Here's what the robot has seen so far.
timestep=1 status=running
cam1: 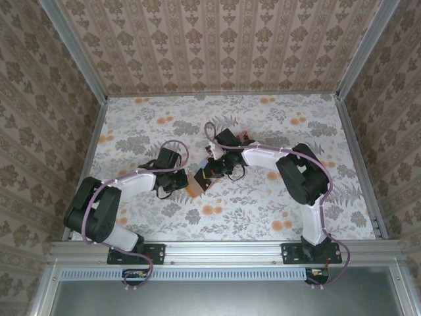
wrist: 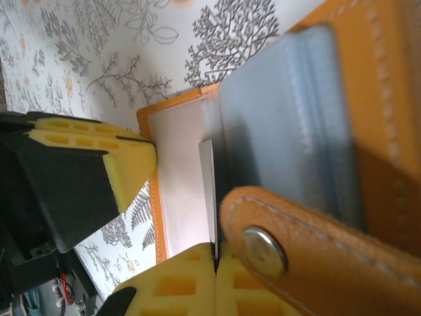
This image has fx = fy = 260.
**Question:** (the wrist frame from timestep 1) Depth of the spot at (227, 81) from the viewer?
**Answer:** 100 millimetres

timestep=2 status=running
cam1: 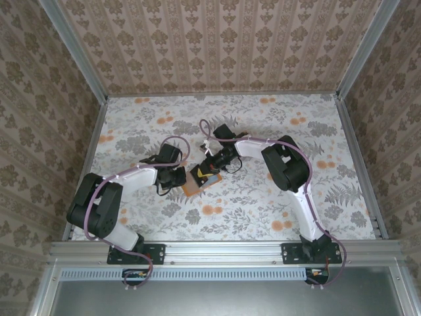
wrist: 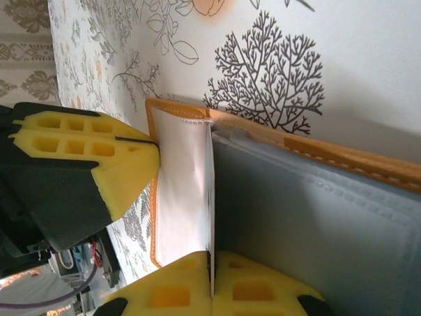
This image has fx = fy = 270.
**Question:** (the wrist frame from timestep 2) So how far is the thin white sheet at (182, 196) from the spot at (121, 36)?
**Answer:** 111 millimetres

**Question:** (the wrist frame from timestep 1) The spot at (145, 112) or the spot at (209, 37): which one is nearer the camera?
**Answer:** the spot at (209, 37)

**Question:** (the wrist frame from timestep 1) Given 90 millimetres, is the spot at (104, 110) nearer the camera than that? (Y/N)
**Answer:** N

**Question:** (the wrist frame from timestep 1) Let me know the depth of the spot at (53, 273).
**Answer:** 342 millimetres

